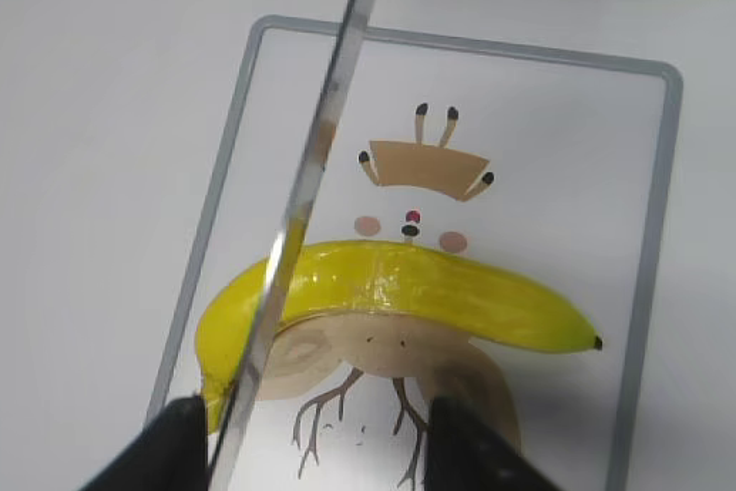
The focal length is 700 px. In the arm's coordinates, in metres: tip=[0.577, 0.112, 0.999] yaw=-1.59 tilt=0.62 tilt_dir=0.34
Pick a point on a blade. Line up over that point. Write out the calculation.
Blade: pixel (289, 239)
Going straight down, the gripper lands at: (417, 435)
Gap right in the picture ≈ -0.061 m
Gap up in the picture ≈ 0.095 m
Picture right, in the arm's axes = (cos(yaw), sin(yaw)) = (cos(-1.59), sin(-1.59)) = (-0.019, -1.000)
Picture up, in the arm's axes = (-sin(yaw), cos(yaw)) = (1.000, -0.019)
Move = gap right × picture right + gap up × picture up = -0.061 × (-0.019, -1.000) + 0.095 × (1.000, -0.019) = (0.096, 0.059) m
New position = tip + move = (0.577, 0.112) + (0.096, 0.059) = (0.673, 0.171) m
Distance to move = √(0.096² + 0.059²) = 0.113 m
Lined up to begin with (within 0.02 m)? 0.113 ≥ 0.02, so no
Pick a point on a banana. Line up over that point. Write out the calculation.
Banana: pixel (385, 278)
Going straight down, the gripper lands at: (417, 435)
Gap right in the picture ≈ -0.010 m
Gap up in the picture ≈ 0.069 m
Picture right, in the arm's axes = (cos(yaw), sin(yaw)) = (cos(-1.59), sin(-1.59)) = (-0.019, -1.000)
Picture up, in the arm's axes = (-sin(yaw), cos(yaw)) = (1.000, -0.019)
Move = gap right × picture right + gap up × picture up = -0.010 × (-0.019, -1.000) + 0.069 × (1.000, -0.019) = (0.069, 0.009) m
New position = tip + move = (0.577, 0.112) + (0.069, 0.009) = (0.646, 0.121) m
Distance to move = √(0.069² + 0.009²) = 0.070 m
Lined up to begin with (within 0.02 m)? 0.070 ≥ 0.02, so no
